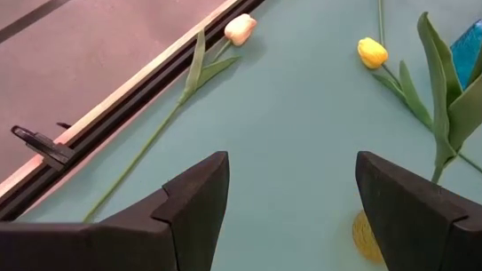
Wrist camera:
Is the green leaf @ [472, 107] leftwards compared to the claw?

No.

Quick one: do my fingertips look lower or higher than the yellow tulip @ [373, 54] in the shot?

Lower.

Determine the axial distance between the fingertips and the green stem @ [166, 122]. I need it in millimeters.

245 mm.

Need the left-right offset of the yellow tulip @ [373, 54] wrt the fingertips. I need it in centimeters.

Right 13.4 cm.

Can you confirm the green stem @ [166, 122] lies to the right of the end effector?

No.

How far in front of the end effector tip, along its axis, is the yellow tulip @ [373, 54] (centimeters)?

31.1 cm.

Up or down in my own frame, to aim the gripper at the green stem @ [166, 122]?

Down.

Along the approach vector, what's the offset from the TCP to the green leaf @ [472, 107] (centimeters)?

3.0 cm.

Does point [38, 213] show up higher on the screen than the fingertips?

No.

